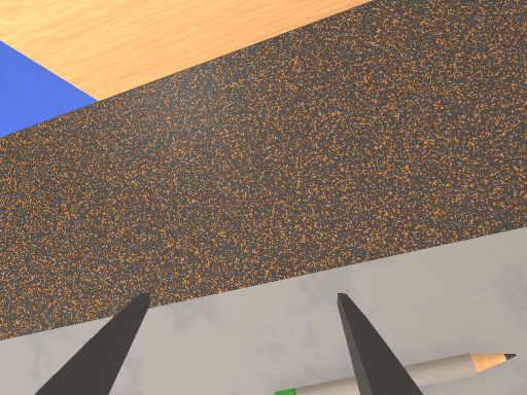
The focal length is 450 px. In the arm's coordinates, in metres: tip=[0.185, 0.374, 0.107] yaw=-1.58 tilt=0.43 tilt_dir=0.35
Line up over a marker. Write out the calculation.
Marker: at (416, 370)
Spot straight below the gripper: (286, 279)
Gap right in the picture: about 0.073 m
Gap up in the picture: about -0.049 m
Picture right, in the arm's axes = (cos(yaw), sin(yaw)) = (cos(-1.58), sin(-1.58)) = (-0.009, -1.000)
Picture up, in the arm's axes = (-sin(yaw), cos(yaw)) = (1.000, -0.009)
Move = gap right * picture right + gap up * picture up = 0.073 * (-0.009, -1.000) + (-0.049) * (1.000, -0.009) = (-0.050, -0.073) m
New position = tip + move = (0.185, 0.374) + (-0.050, -0.073) = (0.135, 0.301) m
Distance to move = sqrt((-0.050)^2 + (-0.073)^2) = 0.088 m
Lined up before the move (within 0.02 m)? 0.088 >= 0.02, so no
